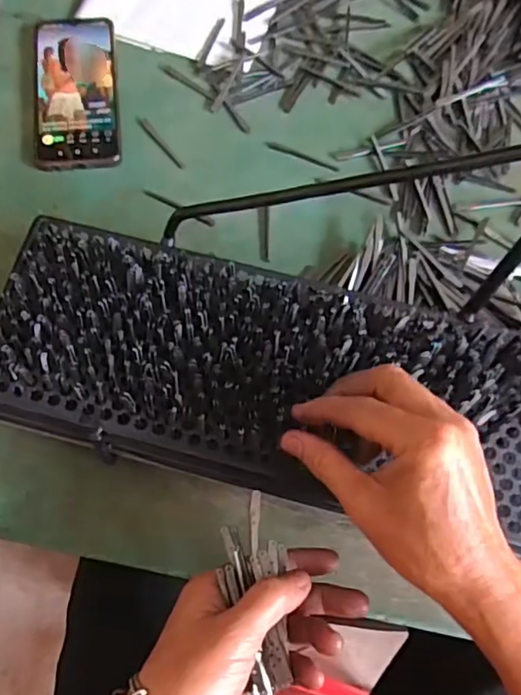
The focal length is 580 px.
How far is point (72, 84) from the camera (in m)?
0.524
